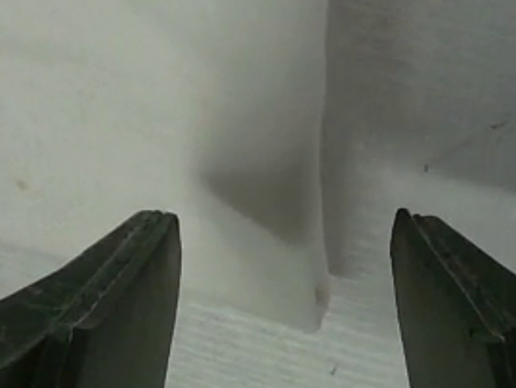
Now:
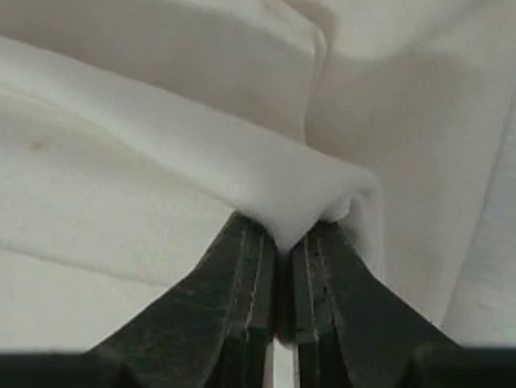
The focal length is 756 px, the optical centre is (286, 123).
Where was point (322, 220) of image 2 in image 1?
on the gripper
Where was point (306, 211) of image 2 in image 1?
moved
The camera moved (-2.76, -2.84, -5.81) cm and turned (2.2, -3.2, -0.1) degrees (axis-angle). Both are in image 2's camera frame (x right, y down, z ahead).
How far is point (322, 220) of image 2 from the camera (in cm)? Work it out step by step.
Same point in image 1: it moves with the camera, so can't triangulate
Depth ≈ 13.2 cm
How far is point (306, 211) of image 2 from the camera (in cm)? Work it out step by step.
Same point in image 1: it moved, so can't triangulate
Depth ≈ 13.5 cm
